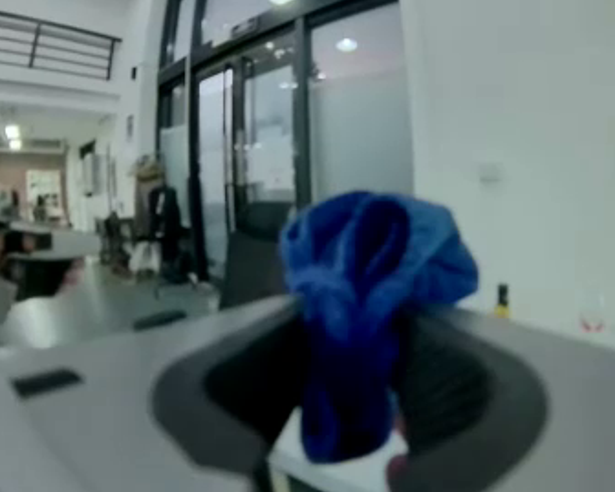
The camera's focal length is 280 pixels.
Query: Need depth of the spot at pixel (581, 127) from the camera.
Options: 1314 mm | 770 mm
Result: 770 mm
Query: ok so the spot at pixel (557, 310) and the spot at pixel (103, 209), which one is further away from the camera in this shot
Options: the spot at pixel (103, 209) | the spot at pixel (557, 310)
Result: the spot at pixel (103, 209)
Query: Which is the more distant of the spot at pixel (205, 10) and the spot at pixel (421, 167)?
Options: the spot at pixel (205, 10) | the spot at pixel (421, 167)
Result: the spot at pixel (205, 10)
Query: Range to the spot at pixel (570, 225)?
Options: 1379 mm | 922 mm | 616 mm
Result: 922 mm
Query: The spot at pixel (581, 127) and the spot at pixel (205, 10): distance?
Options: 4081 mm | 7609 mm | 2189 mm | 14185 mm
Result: 4081 mm
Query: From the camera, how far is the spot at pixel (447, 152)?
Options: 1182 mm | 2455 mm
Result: 1182 mm
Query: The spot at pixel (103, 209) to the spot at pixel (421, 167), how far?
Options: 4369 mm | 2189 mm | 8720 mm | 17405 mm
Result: 4369 mm
